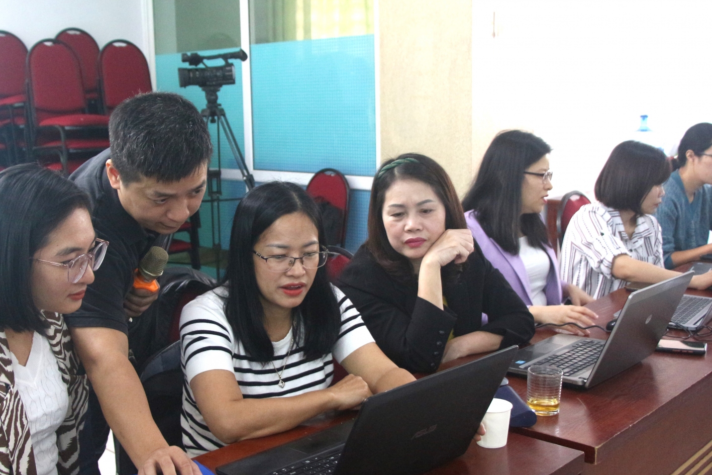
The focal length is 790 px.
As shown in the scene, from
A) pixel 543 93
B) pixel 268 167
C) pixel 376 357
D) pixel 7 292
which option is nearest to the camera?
pixel 7 292

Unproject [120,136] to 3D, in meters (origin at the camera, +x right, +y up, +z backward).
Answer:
(-0.46, 0.19, -1.52)

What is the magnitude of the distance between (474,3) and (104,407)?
3.31m

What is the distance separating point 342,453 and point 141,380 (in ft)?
2.61

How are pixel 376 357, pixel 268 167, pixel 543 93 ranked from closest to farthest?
pixel 376 357 < pixel 543 93 < pixel 268 167

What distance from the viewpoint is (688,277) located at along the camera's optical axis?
6.34ft

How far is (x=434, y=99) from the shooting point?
4.42m

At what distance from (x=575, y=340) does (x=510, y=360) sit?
0.90m

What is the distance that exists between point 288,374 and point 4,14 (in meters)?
4.78

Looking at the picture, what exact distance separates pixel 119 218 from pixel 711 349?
4.90ft

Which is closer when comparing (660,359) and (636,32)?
(660,359)

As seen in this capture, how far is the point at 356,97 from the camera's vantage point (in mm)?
4947

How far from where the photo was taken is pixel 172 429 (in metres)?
1.78

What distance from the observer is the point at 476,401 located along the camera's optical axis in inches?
49.2

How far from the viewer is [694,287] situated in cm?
279

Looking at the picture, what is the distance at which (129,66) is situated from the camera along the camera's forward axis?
5881mm

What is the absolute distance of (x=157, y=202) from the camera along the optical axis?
1.55 m

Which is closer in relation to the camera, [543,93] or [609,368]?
[609,368]

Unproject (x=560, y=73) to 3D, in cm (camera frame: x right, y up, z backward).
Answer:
(122, 98, -488)

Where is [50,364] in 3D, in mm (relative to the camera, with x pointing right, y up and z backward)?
(-532, -220, -1350)

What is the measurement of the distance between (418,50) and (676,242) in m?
1.71

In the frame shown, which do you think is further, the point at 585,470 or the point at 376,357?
the point at 376,357

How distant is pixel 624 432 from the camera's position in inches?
59.5
